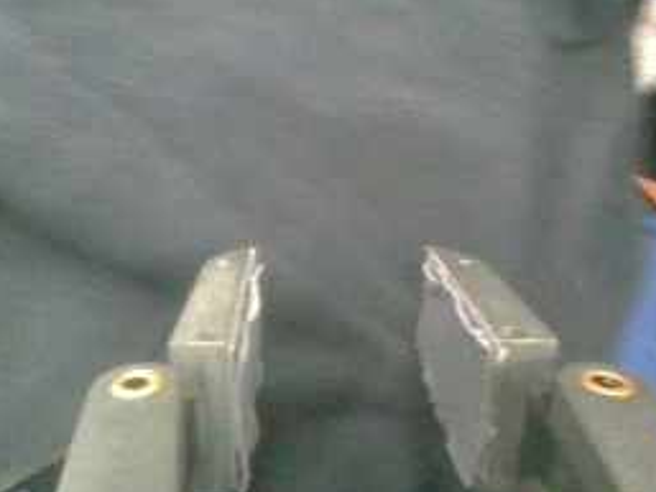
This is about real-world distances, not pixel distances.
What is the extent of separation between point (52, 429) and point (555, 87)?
0.599 ft

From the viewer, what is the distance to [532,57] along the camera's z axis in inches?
7.76

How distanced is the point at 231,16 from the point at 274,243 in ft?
0.270

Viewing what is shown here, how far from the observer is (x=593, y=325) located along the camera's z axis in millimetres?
155

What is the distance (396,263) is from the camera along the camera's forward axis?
140mm

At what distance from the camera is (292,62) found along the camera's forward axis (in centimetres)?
16.8

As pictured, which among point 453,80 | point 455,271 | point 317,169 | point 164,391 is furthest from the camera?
point 453,80

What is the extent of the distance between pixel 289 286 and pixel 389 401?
33 mm

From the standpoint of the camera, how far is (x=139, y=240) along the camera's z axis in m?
0.124

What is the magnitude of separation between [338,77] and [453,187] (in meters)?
0.048

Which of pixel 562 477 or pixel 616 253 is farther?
pixel 616 253

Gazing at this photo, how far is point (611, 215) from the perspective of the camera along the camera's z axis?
0.175 meters

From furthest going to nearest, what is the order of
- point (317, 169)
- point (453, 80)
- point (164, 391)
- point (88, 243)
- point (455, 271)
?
point (453, 80), point (317, 169), point (88, 243), point (455, 271), point (164, 391)

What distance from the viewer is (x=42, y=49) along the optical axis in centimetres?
14.6

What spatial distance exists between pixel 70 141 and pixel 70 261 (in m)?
0.032

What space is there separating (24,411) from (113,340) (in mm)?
22

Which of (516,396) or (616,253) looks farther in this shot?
(616,253)

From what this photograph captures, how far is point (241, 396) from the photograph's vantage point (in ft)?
0.239

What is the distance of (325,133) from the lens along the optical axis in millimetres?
160

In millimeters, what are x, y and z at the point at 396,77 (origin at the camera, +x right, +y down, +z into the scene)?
(21, -53, 176)

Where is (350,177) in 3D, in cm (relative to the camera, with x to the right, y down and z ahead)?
(0.6, -1.9, 15.3)

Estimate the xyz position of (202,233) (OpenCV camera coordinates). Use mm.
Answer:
(-30, -3, 130)

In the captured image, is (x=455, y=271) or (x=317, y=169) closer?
(x=455, y=271)
